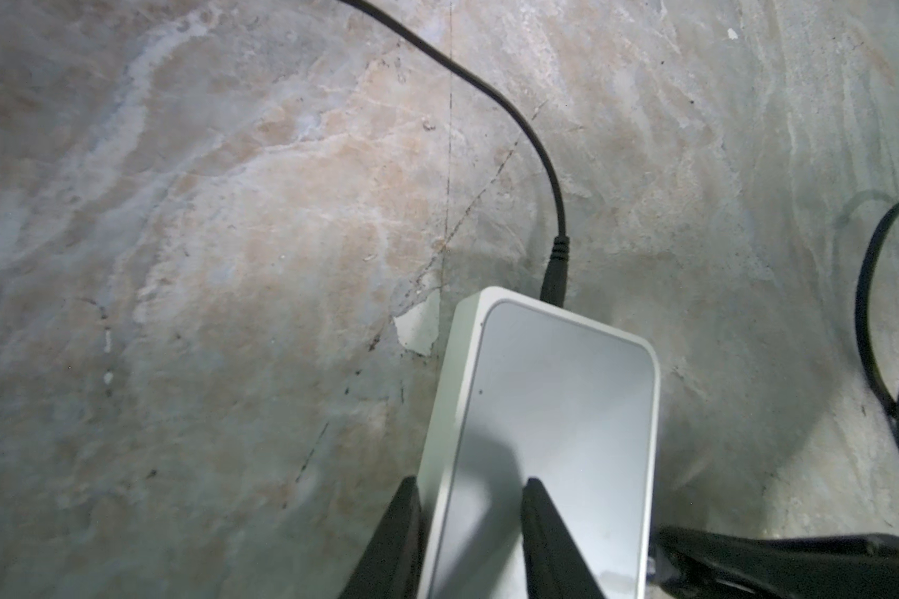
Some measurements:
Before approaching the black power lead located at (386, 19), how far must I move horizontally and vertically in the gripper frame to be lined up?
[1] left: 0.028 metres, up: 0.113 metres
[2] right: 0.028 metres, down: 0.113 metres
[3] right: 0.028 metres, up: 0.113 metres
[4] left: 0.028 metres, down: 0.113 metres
[1] left: 0.028 metres, up: 0.113 metres
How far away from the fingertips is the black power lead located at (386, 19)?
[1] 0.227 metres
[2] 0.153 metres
[2] 0.153 metres
